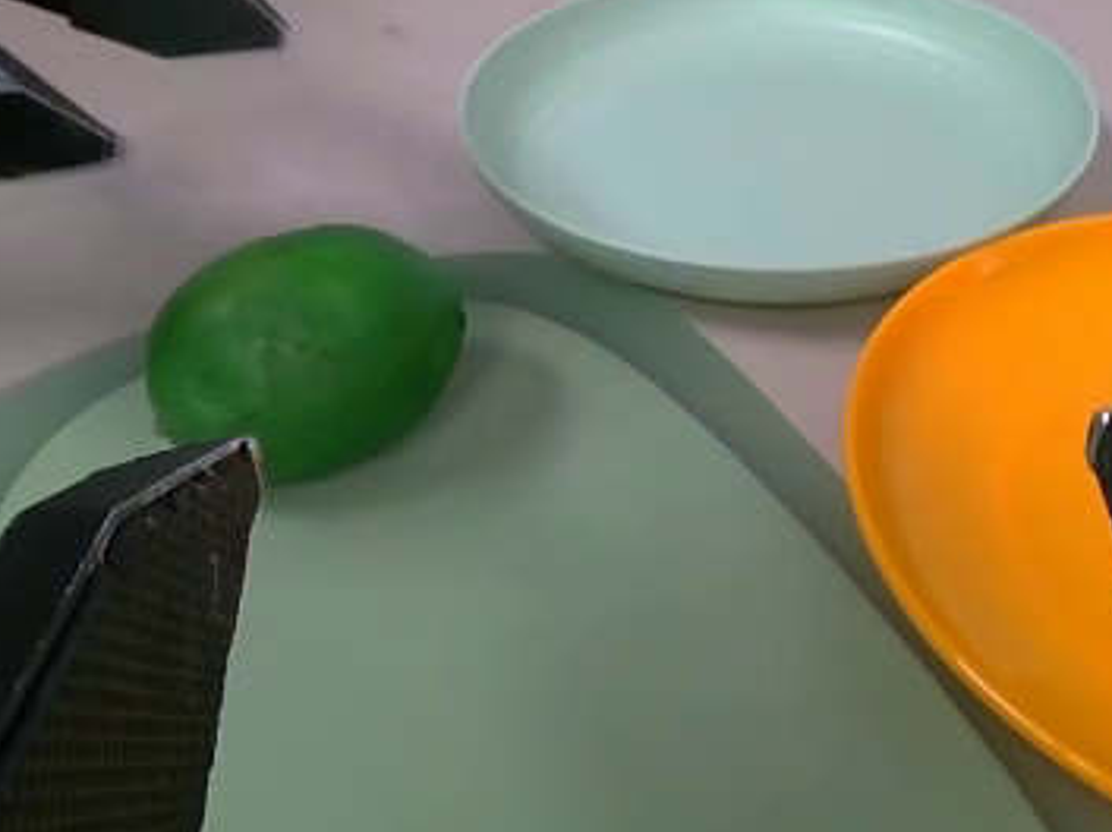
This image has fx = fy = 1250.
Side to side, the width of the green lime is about 7.1 centimetres.
